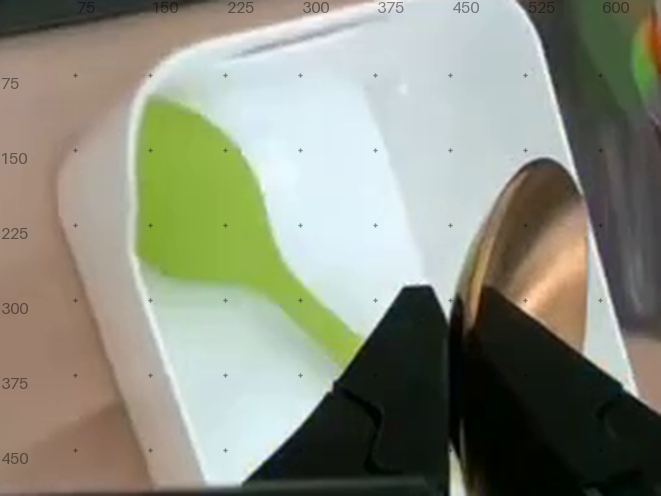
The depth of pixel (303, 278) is 0.284 meters.
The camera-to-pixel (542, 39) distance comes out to 0.355 meters.
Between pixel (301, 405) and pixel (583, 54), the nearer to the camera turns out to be pixel (301, 405).
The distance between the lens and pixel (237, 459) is 0.267 meters.
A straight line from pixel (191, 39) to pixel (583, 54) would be 0.193 meters long.
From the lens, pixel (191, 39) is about 0.264 meters away.
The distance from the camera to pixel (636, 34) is 0.378 meters.
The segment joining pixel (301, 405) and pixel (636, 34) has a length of 0.239 meters.
